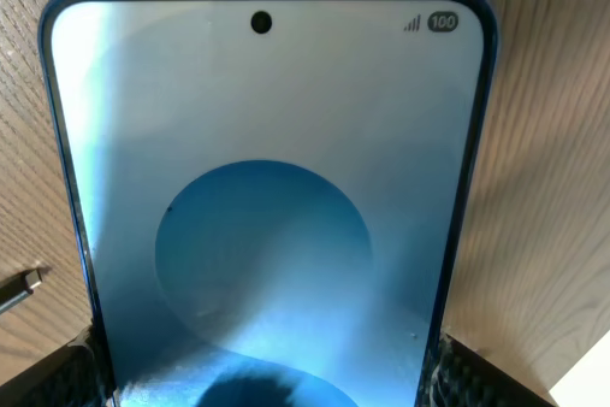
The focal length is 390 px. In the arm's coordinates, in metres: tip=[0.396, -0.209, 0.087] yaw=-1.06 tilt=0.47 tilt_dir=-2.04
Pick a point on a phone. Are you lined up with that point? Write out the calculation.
Phone: pixel (267, 121)
Spot straight below the gripper: (265, 355)
Error right in the image ~ 0.006 m
Error up in the image ~ 0.052 m
Image right, in the arm's axes = (cos(yaw), sin(yaw)) = (cos(-1.06), sin(-1.06)) = (0.489, -0.872)
Image up, in the arm's axes = (-sin(yaw), cos(yaw)) = (0.872, 0.489)
Move = error right * image right + error up * image up = 0.006 * (0.489, -0.872) + 0.052 * (0.872, 0.489) = (0.048, 0.020) m
Goal = tip + move = (0.396, -0.209) + (0.048, 0.020) = (0.444, -0.189) m
Distance to move = sqrt(0.048**2 + 0.020**2) = 0.052 m
Lined up (within 0.02 m)? 0.052 >= 0.02, so no
